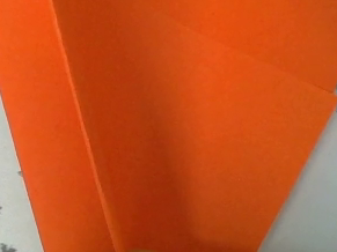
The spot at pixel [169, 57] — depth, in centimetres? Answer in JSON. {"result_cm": 9.9}
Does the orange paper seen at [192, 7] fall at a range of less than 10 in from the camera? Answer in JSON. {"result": true}
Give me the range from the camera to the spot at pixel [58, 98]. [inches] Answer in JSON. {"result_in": 4.0}
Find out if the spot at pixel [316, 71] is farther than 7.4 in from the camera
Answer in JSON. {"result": false}
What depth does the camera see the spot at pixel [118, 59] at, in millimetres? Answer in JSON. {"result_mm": 100}
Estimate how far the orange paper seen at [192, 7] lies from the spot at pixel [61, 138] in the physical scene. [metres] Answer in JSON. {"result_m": 0.041}
